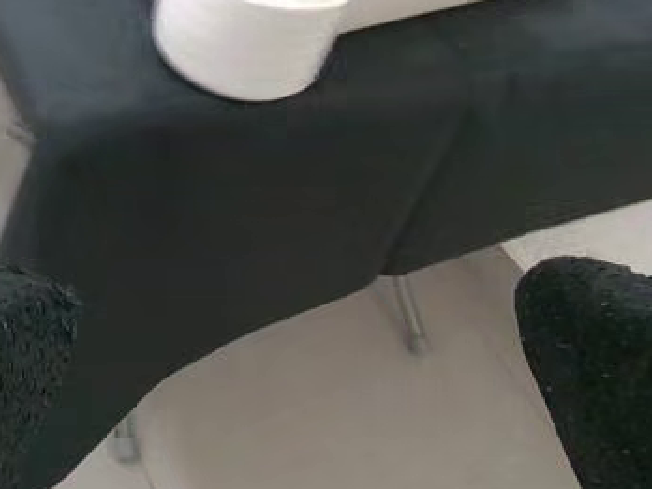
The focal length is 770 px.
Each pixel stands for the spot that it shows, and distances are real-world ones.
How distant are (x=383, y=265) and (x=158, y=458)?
578 millimetres

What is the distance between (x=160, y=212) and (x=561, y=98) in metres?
0.185

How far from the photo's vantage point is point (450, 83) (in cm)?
30.6

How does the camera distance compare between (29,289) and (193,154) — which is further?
(193,154)

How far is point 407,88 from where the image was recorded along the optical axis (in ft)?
0.969

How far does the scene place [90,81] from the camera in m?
0.243

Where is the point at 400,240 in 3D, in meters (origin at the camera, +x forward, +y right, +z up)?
(0.379, 0.035, 0.002)

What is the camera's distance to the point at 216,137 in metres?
0.258

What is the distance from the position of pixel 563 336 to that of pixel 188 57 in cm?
18.2

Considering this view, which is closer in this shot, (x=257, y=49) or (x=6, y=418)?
(x=6, y=418)

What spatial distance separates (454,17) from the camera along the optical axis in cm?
32.6

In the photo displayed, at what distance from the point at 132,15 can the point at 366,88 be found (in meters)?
0.090

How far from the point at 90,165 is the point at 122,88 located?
2.8cm

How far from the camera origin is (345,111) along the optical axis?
281 mm

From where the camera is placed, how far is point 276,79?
25.1cm

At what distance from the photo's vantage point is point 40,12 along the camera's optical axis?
0.259 metres

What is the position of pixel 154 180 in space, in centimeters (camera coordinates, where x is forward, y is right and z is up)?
(26.1, -6.0, 2.2)

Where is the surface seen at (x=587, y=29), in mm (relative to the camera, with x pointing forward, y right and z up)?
(350, 114, 95)

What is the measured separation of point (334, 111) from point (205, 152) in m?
0.051

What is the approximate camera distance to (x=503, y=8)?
0.341 m

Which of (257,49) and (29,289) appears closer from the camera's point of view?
(29,289)
